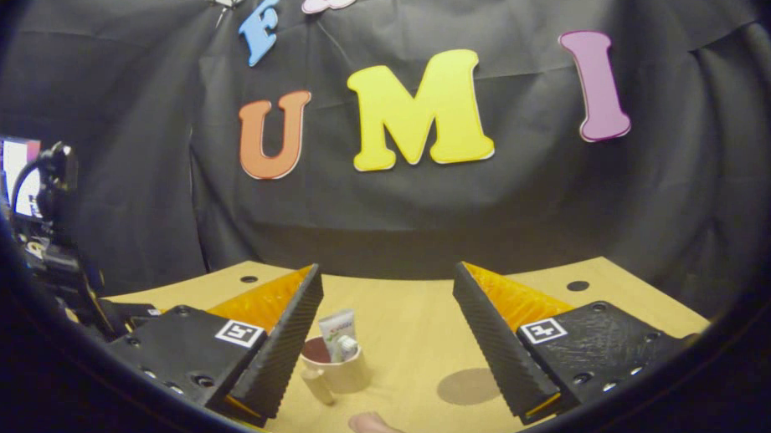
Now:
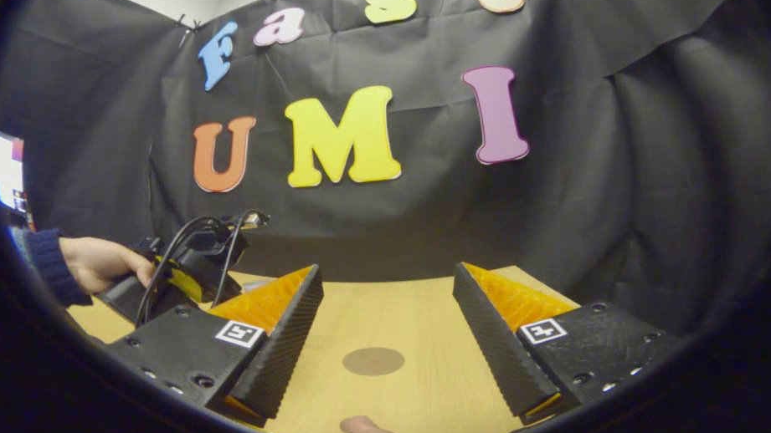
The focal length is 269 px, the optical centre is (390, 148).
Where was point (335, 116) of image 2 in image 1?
[410, 85]
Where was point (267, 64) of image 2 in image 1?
[320, 32]
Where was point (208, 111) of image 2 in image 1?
[255, 89]
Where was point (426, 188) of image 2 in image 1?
[525, 169]
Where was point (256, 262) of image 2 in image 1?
[315, 259]
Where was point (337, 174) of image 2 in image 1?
[416, 154]
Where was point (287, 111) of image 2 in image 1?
[350, 82]
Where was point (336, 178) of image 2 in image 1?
[414, 159]
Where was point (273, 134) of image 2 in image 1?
[333, 110]
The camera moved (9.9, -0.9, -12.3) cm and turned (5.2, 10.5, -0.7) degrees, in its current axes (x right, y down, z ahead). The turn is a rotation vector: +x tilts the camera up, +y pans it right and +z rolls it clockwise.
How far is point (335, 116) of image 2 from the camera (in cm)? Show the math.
In image 1: (410, 85)
Lens distortion: too large to triangulate
Depth ~ 80.9 cm
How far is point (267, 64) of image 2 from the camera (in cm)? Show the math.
In image 1: (320, 32)
Lens distortion: too large to triangulate
Depth ~ 91.7 cm
